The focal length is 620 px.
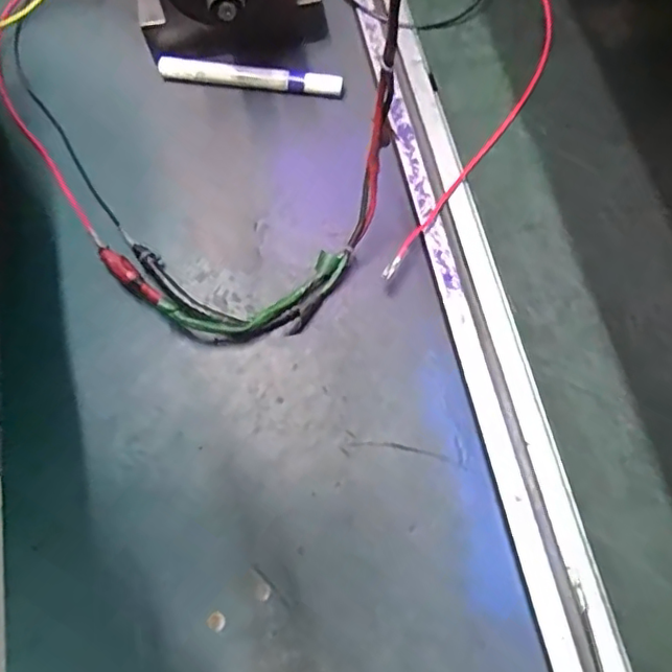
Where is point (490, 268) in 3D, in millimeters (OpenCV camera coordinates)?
(107, -47, 428)

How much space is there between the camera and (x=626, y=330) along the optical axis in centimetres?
40.7

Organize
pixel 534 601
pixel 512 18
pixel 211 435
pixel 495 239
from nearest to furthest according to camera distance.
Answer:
1. pixel 534 601
2. pixel 211 435
3. pixel 495 239
4. pixel 512 18

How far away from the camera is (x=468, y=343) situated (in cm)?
41.1

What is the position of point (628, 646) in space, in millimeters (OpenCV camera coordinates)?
(164, 174, 346)

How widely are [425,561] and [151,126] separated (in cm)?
38.0

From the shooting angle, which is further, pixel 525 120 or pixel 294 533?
pixel 525 120

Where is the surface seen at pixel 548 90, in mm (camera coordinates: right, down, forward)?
(171, -198, 498)

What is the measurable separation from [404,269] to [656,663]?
27.6cm

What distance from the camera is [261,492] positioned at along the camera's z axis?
0.383m

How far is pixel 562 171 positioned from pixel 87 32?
1.326 ft

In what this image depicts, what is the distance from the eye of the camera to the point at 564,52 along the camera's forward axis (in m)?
0.509

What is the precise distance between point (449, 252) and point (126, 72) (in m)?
0.305

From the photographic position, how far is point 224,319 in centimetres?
40.6

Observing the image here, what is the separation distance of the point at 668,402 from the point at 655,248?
11.1 cm

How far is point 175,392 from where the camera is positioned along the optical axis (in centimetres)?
40.5

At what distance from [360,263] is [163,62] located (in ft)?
0.762

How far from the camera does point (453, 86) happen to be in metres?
0.490

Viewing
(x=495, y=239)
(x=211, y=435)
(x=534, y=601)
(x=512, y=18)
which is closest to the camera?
(x=534, y=601)

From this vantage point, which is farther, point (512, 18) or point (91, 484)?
point (512, 18)

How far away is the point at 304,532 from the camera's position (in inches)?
14.71

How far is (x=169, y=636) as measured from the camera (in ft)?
1.147

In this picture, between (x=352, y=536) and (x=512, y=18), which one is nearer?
(x=352, y=536)
